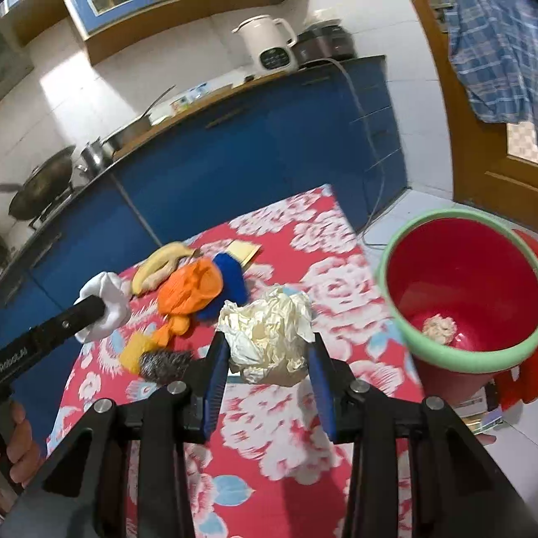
What's the z-distance of the tissue wad at [266, 333] from the camera in inches? No need to be exact. Say it as you would aloud. Four inches
